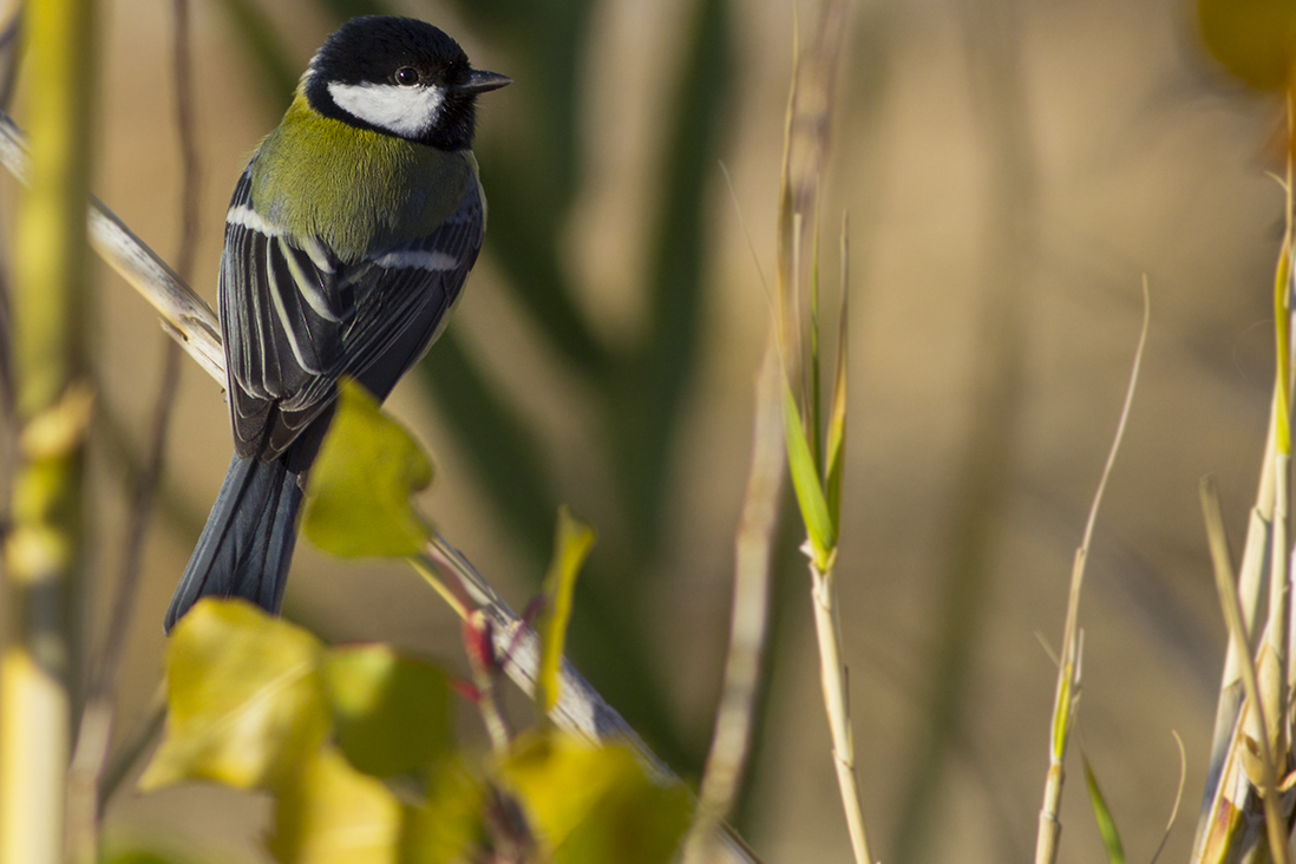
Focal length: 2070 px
- viewer distance to the great tit bird @ (335, 272) (centimetres): 39.4
- depth of the point at (302, 176) (centimetres): 41.3
- farther from camera (the point at (362, 692) vs the point at (324, 157)): point at (324, 157)
